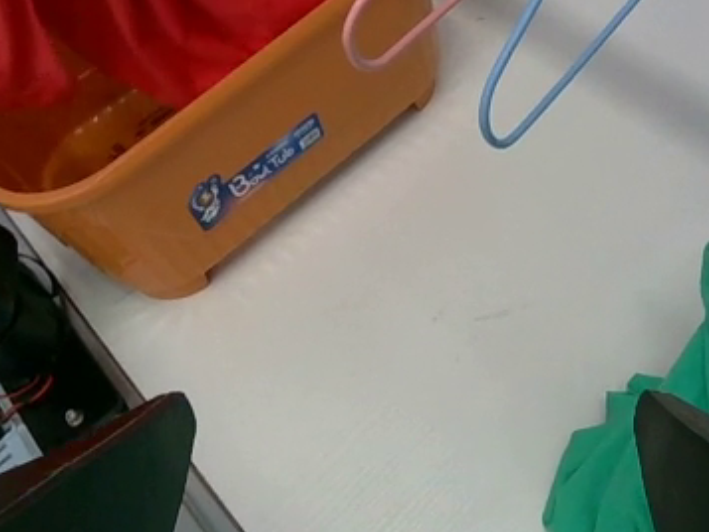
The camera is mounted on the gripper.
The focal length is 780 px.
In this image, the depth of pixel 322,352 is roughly 23.1 inches.
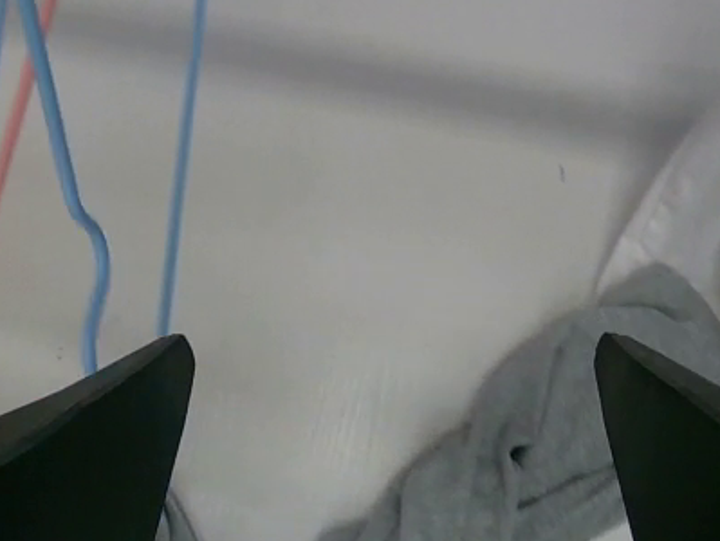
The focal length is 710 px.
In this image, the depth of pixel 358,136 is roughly 21.7 inches.
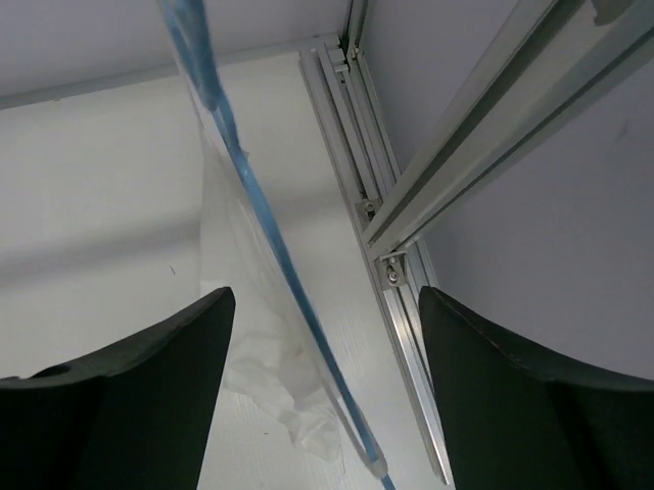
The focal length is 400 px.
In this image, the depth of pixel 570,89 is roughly 6.4 inches.
